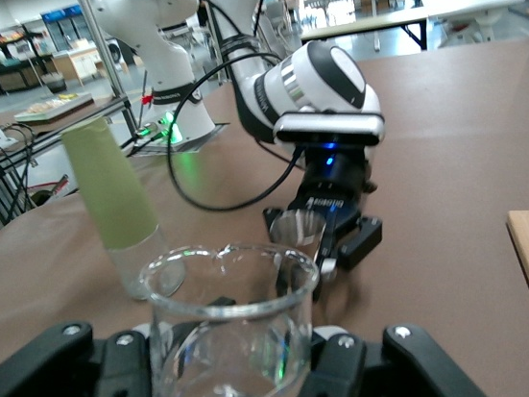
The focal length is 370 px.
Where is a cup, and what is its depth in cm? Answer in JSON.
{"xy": [231, 331], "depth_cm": 10.6}
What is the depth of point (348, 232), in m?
0.336
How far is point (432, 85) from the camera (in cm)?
100.6
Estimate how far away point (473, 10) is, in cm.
219.9
